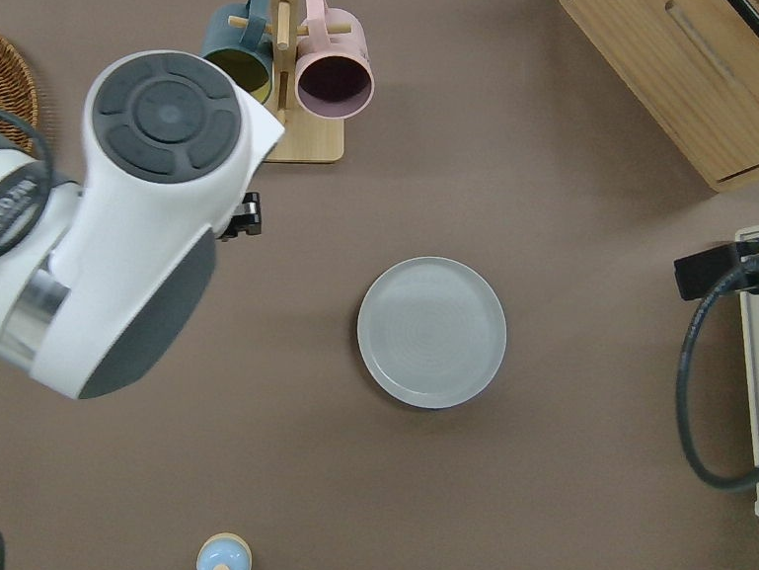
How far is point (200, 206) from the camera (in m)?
0.32
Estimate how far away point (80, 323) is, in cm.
31.5
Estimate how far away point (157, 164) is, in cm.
29.9
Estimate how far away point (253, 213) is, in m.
0.56
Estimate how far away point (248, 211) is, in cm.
55.7
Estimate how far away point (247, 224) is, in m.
0.56
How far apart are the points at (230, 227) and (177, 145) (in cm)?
30.4
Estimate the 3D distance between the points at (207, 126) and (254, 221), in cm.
24.9
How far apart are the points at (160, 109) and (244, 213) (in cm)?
25.3
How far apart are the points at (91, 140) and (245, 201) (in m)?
0.26
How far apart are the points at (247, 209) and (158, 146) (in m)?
0.26
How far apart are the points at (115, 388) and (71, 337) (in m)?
0.04
